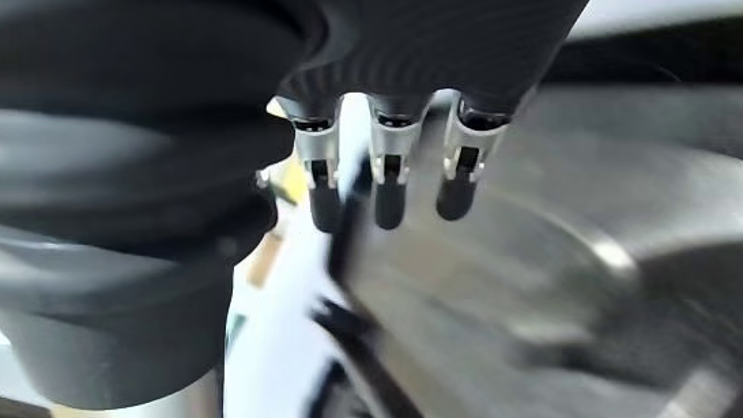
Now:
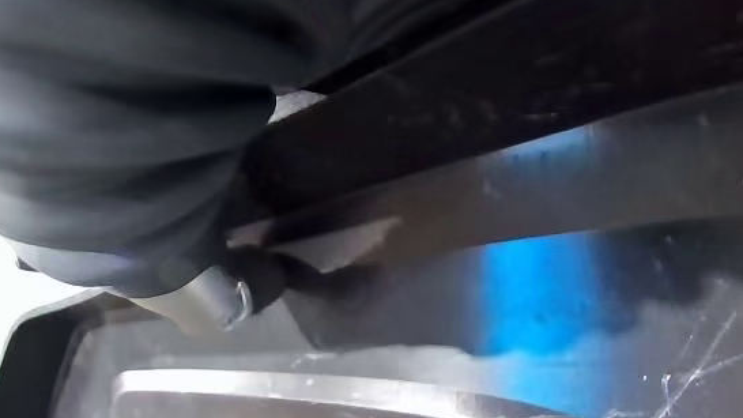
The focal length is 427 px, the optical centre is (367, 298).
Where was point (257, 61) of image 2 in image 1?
on the gripper
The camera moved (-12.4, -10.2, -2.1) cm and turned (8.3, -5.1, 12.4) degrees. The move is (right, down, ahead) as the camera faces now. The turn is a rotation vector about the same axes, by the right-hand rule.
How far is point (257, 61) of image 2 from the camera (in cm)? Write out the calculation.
Same point in image 1: it moves with the camera, so can't triangulate
Estimated depth: about 6.2 cm
